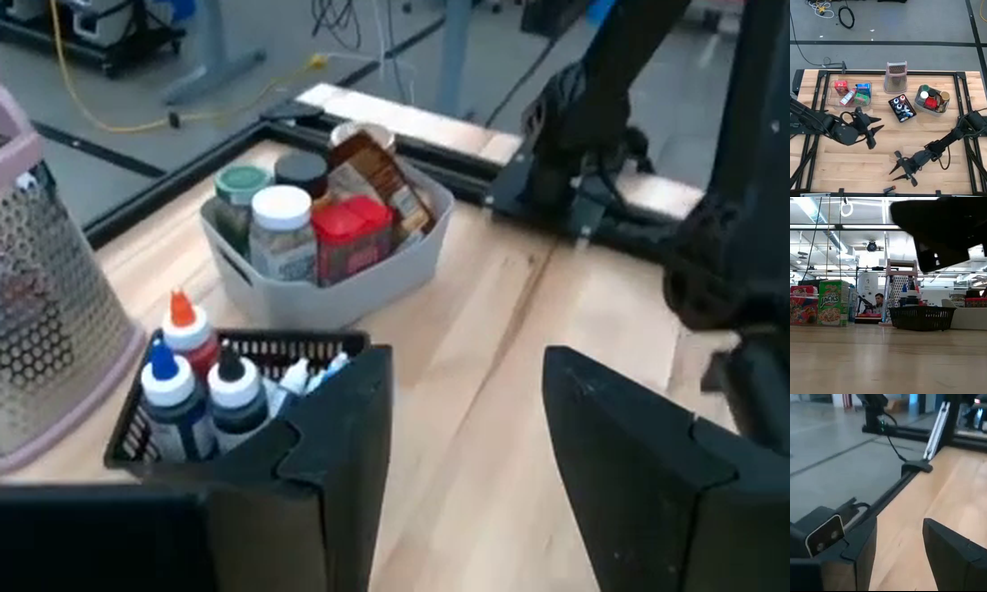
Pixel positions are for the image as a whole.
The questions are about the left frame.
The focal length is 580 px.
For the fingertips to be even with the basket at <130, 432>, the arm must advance 20.9 cm.
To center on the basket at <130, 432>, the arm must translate left.
